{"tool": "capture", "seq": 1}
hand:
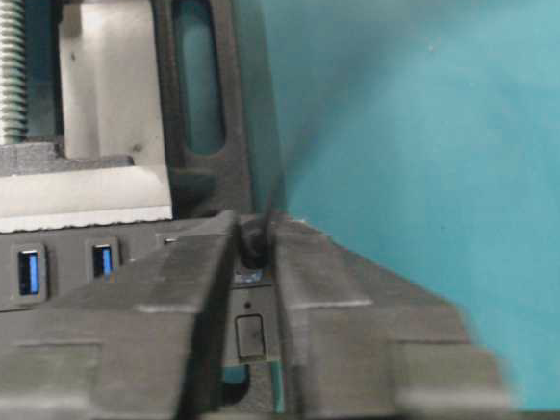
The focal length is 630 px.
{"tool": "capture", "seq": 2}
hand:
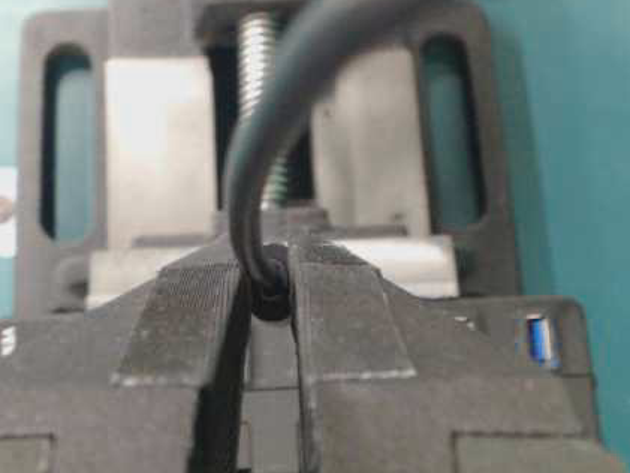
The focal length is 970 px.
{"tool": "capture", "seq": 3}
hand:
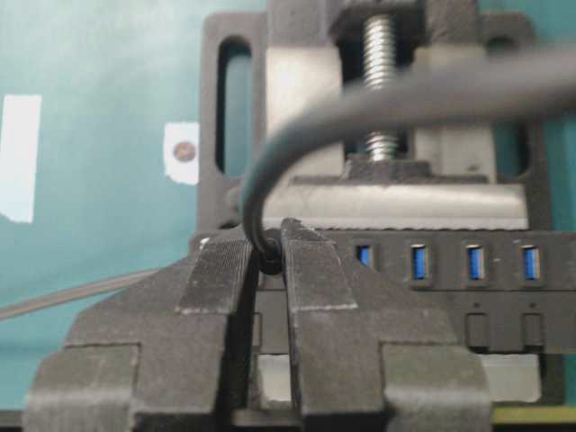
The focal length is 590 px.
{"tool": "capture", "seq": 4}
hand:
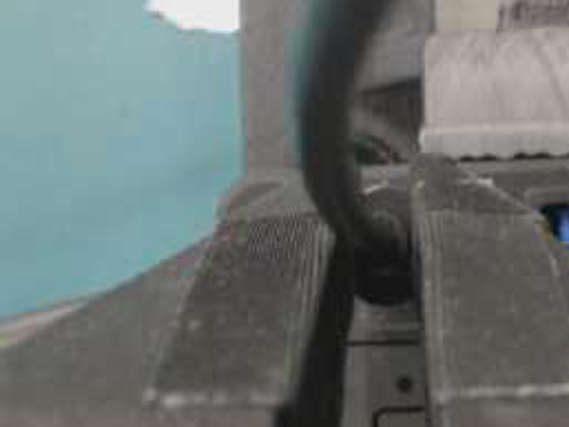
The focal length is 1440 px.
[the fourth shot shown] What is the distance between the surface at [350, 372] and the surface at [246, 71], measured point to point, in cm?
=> 6.6 cm
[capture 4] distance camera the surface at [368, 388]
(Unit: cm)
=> 18.8 cm
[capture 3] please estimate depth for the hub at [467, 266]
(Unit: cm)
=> 21.4 cm
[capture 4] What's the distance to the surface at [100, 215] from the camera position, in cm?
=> 24.7 cm
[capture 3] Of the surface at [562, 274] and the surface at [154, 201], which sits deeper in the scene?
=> the surface at [154, 201]
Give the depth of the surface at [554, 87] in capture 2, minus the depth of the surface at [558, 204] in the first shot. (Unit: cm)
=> 7.8 cm
